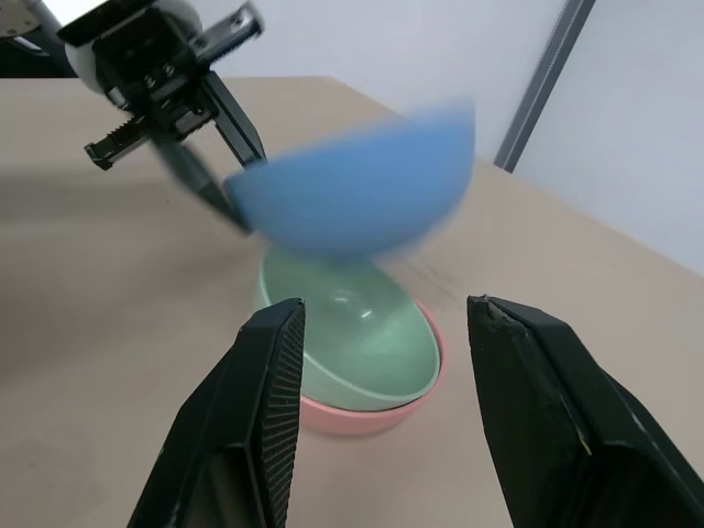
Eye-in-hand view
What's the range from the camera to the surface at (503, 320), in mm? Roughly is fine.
80 mm
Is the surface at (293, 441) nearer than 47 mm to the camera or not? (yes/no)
No
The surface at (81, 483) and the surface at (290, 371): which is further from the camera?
The surface at (81, 483)
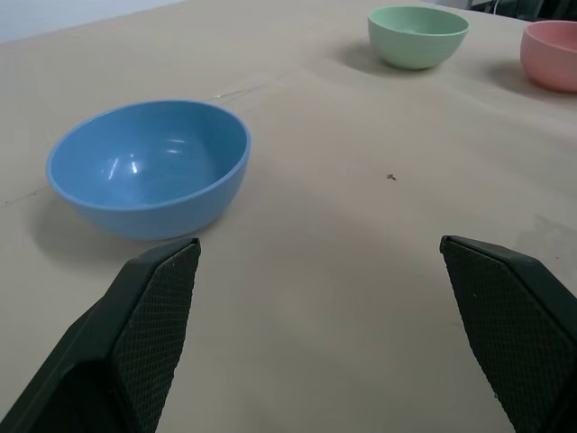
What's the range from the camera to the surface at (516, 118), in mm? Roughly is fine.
381 mm
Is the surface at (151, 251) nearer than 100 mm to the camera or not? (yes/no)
Yes
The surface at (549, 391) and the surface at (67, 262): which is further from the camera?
The surface at (67, 262)
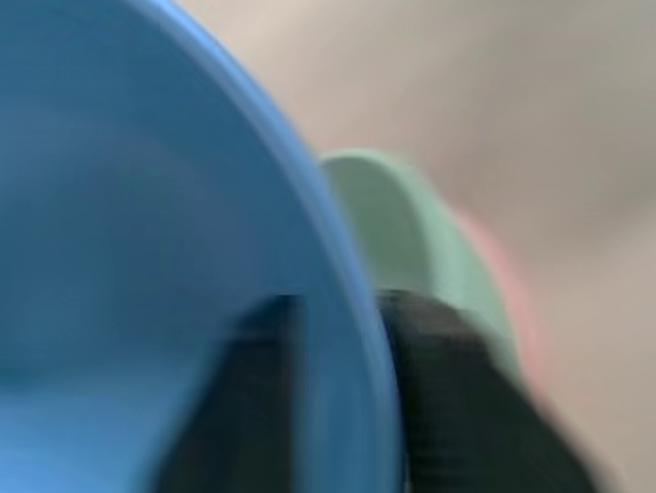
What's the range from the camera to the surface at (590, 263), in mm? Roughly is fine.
229 mm
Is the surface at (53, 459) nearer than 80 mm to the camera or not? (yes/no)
No
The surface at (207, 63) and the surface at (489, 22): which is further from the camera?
The surface at (489, 22)
